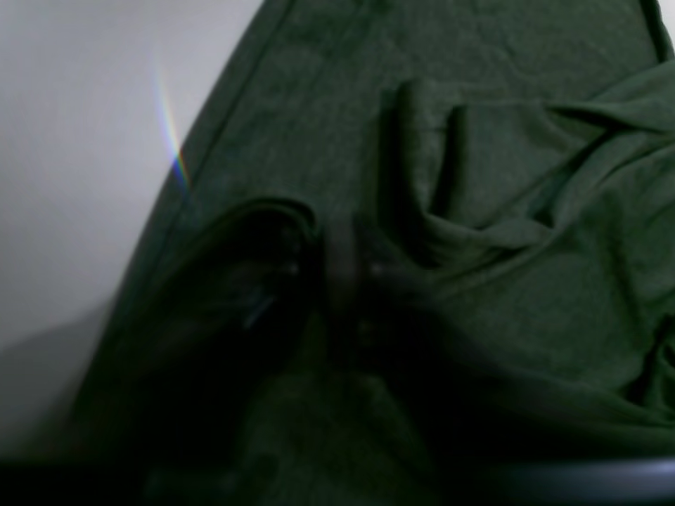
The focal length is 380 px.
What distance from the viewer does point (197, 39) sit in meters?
0.12

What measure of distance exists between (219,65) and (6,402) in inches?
4.59

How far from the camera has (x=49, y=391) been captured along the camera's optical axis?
4.10 inches

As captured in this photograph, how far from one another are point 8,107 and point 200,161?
5.2cm

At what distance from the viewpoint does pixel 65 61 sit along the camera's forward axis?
0.352 ft

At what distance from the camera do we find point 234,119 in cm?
11.9

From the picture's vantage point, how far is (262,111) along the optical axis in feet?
0.40

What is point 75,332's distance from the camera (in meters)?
0.11

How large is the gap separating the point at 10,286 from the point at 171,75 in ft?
0.26

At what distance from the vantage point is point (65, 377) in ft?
0.35

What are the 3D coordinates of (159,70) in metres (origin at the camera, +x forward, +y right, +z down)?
(0.119, -0.056, -0.057)

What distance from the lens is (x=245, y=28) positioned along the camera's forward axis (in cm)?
12.8

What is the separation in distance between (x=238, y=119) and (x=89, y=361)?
8.5 cm

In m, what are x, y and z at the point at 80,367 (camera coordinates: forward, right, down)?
(0.107, -0.075, 0.033)

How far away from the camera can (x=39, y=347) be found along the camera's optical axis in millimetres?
103

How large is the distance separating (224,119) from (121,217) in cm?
4.3

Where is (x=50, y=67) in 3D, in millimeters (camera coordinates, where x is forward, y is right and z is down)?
(106, -82, -53)
